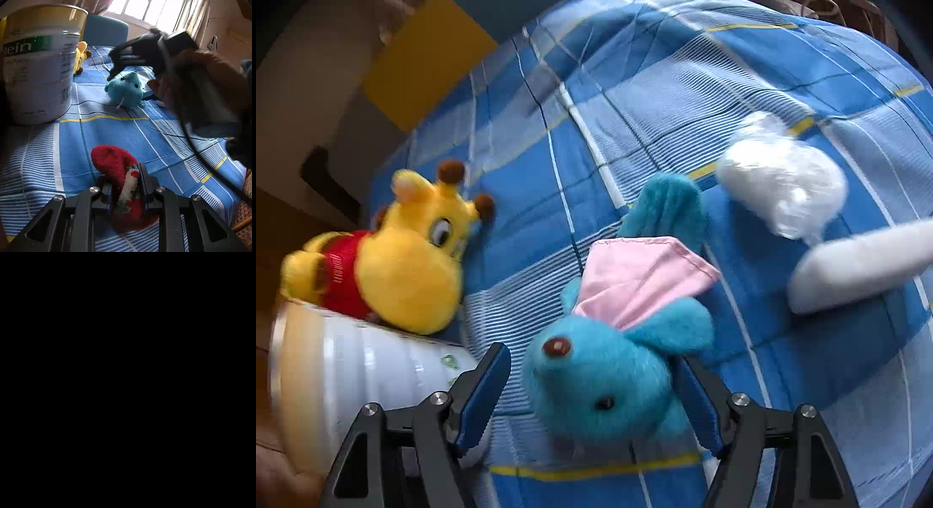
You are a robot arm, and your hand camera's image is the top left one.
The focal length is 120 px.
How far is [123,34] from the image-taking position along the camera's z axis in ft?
2.603

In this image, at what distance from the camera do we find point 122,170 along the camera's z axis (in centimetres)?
10.1

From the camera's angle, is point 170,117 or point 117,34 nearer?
point 170,117

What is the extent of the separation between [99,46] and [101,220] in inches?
37.75

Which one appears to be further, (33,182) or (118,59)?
(118,59)

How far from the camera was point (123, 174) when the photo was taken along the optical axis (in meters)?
0.096

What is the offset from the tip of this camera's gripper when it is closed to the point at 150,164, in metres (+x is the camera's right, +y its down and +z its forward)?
(0.032, 0.005, 0.020)

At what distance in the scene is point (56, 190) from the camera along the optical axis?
8.3 cm

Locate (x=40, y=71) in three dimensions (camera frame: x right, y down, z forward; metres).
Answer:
(-0.100, -0.066, 0.103)

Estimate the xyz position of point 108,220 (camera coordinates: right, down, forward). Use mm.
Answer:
(-16, 85, 81)

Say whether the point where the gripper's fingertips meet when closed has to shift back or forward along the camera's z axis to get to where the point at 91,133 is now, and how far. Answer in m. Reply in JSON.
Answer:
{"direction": "forward", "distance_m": 0.034}

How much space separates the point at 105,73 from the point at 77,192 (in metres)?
0.382

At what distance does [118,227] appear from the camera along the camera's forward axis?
0.074m

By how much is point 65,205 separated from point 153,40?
198 millimetres

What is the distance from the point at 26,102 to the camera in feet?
0.374

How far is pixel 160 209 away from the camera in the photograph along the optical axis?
61 millimetres

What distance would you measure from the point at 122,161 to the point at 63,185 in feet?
0.208

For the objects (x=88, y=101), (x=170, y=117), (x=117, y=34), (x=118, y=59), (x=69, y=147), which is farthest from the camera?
(x=117, y=34)

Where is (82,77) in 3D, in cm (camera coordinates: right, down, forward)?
(-12.8, -14.7, 31.7)

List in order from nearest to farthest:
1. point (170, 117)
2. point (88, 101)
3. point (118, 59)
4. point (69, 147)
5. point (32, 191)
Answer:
point (32, 191)
point (69, 147)
point (118, 59)
point (88, 101)
point (170, 117)

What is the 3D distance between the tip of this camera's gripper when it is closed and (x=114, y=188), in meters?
0.040

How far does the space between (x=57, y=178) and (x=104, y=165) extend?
5.2 cm

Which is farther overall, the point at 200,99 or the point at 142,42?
the point at 142,42

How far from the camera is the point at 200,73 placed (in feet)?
0.275

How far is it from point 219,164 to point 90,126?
26.5cm

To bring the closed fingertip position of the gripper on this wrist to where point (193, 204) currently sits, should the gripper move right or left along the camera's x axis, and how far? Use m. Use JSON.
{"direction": "right", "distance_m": 0.045}

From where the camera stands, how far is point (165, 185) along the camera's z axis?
0.415 ft
